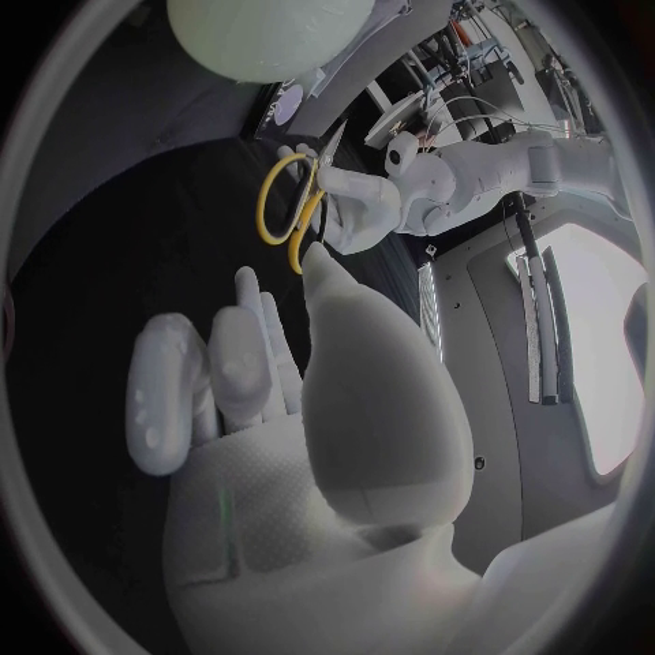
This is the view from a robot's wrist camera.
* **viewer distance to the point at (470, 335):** 142.3cm
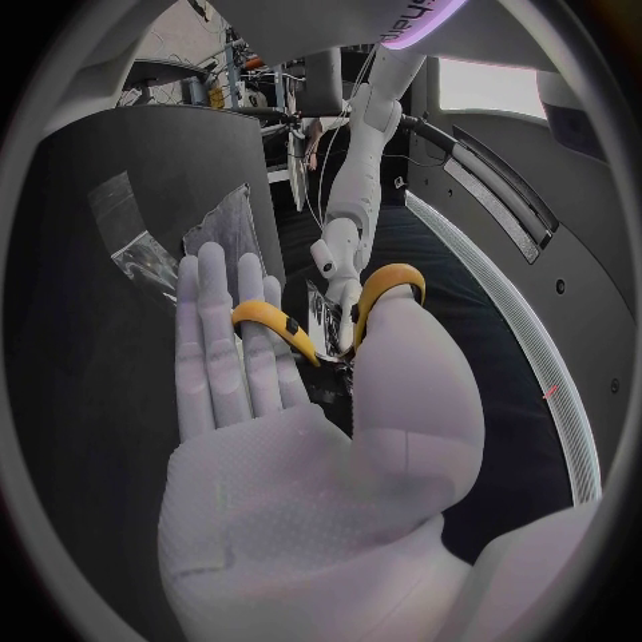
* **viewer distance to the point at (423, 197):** 194.7cm
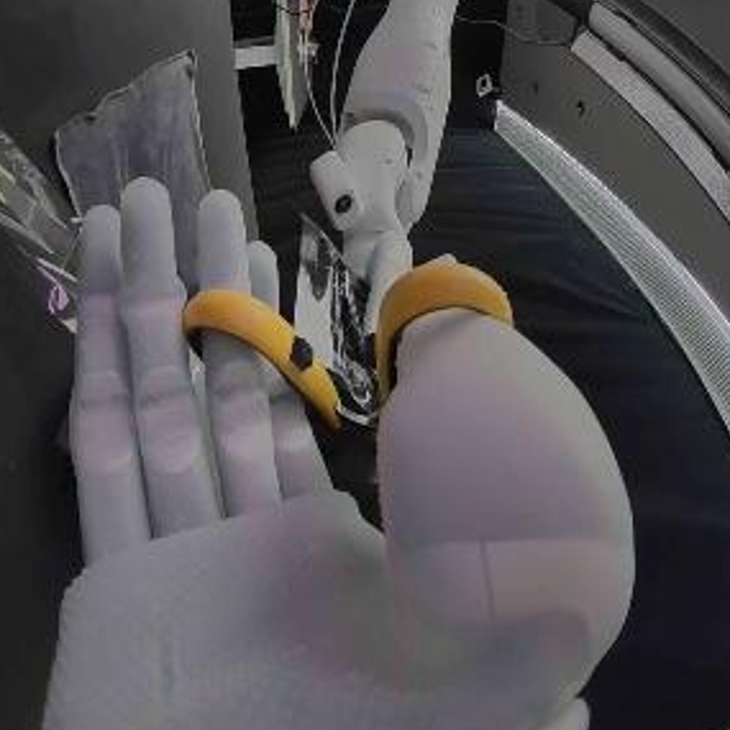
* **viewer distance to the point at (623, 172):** 134.3cm
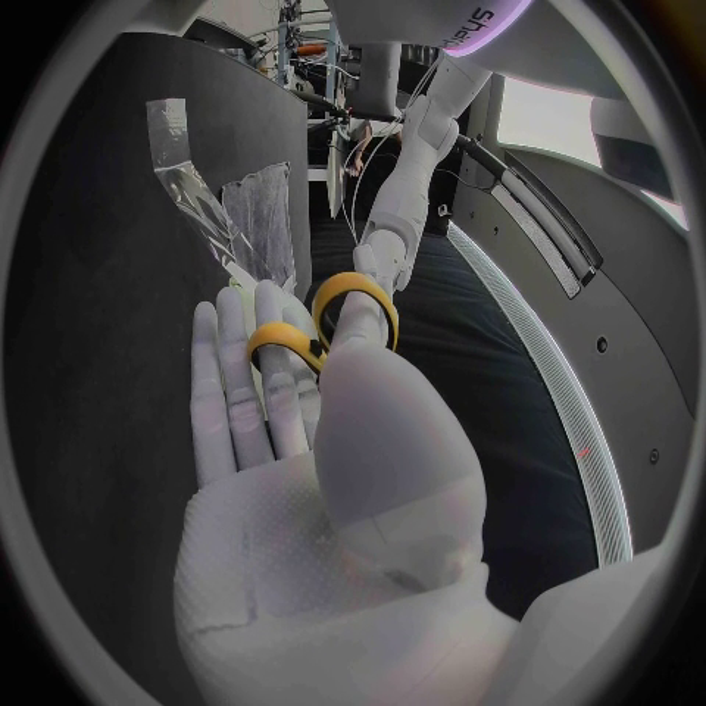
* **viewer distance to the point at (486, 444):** 84.5cm
